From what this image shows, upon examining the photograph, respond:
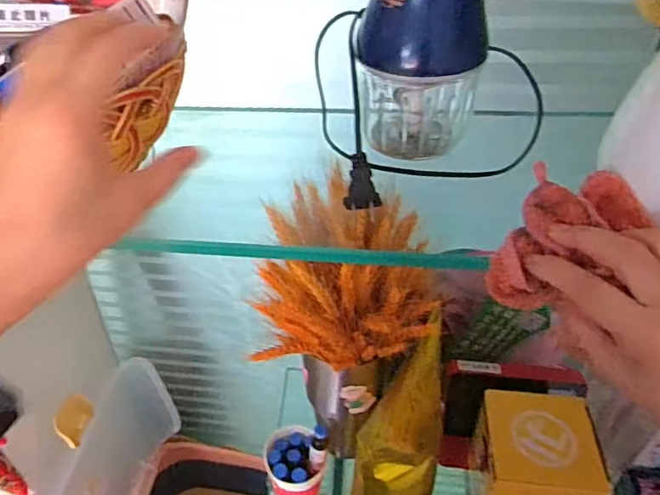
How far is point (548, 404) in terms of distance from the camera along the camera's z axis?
564 millimetres

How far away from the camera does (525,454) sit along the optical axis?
21.40 inches

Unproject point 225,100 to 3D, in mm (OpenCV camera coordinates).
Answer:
(-101, -142, 514)

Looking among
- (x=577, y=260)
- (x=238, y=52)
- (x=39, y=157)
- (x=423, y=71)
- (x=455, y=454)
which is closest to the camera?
(x=39, y=157)

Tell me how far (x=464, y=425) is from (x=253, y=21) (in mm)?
509

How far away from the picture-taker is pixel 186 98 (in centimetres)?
50.6

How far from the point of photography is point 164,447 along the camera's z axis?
2.843ft

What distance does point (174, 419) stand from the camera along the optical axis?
2.792 feet

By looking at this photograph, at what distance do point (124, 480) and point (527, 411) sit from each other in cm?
61.1

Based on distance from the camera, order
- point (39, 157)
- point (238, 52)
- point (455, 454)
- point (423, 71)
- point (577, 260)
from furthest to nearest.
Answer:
point (455, 454) → point (238, 52) → point (423, 71) → point (577, 260) → point (39, 157)

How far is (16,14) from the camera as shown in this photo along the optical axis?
358 mm

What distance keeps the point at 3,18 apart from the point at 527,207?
379 mm

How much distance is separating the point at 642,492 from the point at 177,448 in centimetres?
62.1

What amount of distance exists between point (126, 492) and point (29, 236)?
0.747 meters

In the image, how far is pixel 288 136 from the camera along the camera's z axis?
54.0 cm

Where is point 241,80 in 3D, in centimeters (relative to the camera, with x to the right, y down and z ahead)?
(-8.4, -16.0, 51.0)

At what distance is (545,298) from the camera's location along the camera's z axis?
0.355 m

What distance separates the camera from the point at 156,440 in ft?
2.862

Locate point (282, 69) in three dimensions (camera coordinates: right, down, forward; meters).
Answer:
(-0.045, -0.167, 0.502)

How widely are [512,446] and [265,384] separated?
1.356 feet

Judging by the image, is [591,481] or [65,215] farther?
[591,481]

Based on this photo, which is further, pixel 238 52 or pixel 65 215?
pixel 238 52

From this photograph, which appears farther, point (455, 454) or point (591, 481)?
point (455, 454)
